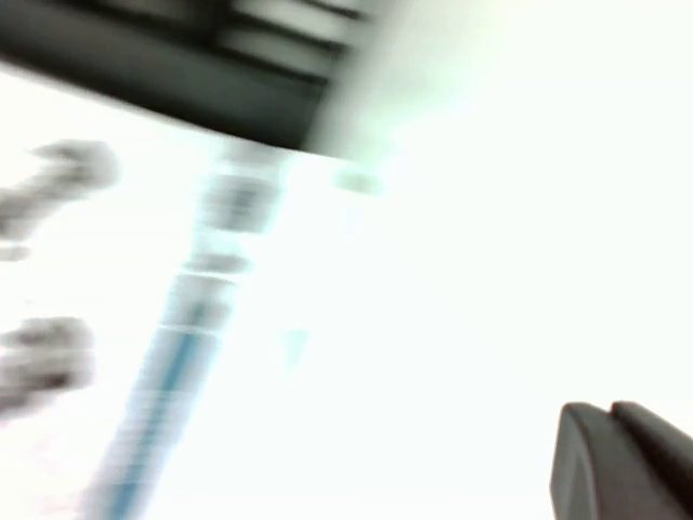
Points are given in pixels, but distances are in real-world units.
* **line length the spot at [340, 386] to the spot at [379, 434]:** 3.2 cm
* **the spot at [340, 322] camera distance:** 35.6 cm
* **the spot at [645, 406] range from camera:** 37.2 cm
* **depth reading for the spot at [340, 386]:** 34.7 cm
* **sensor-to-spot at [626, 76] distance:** 42.6 cm
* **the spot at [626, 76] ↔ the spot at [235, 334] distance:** 30.3 cm
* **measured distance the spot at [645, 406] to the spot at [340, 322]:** 17.9 cm
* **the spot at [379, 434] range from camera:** 34.4 cm
